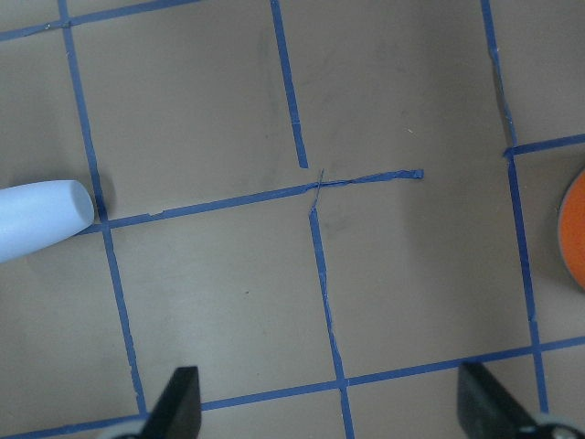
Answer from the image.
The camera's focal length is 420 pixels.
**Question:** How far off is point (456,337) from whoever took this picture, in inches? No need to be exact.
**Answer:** roughly 20 inches

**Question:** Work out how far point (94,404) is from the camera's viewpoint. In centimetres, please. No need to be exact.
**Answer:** roughly 52 centimetres

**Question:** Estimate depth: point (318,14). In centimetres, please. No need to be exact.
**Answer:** roughly 48 centimetres

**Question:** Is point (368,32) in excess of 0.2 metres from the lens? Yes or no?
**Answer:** yes

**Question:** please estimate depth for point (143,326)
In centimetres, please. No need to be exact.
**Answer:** roughly 51 centimetres

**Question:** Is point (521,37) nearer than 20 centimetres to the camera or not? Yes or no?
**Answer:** no

